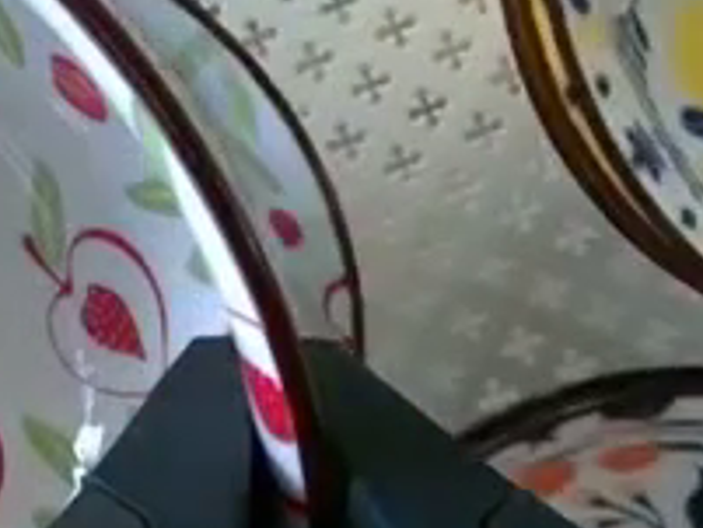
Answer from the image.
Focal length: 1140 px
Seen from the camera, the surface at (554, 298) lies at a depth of 0.219 metres.
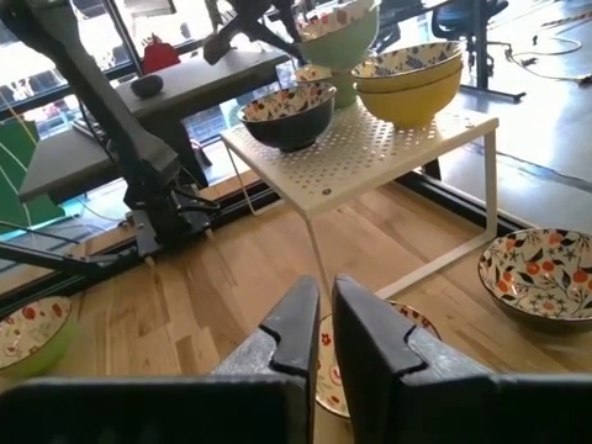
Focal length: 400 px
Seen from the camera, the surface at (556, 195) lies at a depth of 1.890 metres.
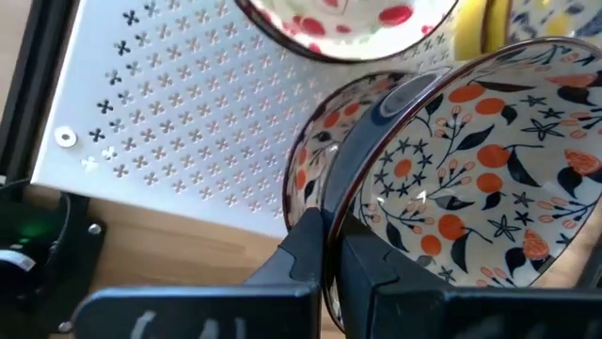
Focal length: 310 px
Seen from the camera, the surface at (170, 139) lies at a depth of 0.175 metres.
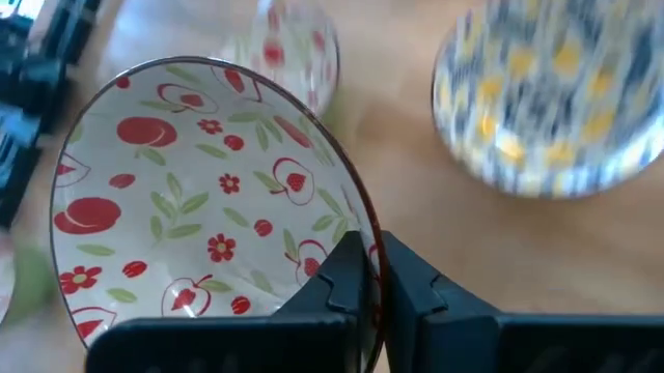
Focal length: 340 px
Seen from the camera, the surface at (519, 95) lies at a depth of 0.221 metres.
